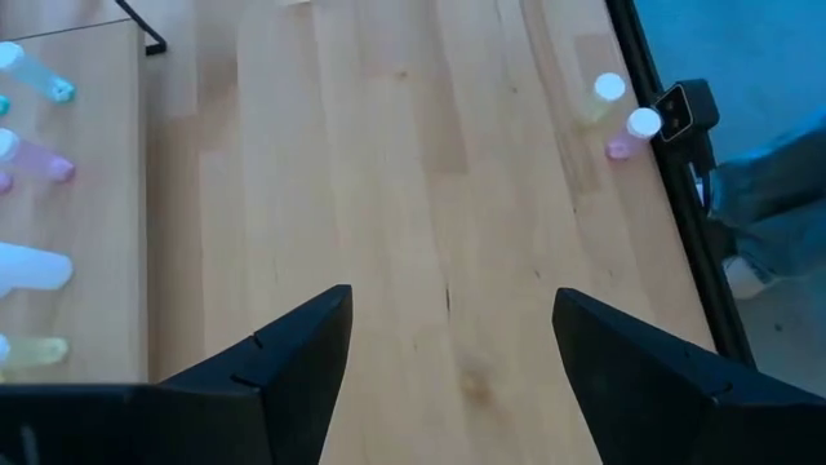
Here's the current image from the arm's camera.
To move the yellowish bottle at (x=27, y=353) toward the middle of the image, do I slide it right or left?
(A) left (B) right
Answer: (B) right
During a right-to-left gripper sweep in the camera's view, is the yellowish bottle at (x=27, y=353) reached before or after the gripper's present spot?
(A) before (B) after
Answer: (B) after
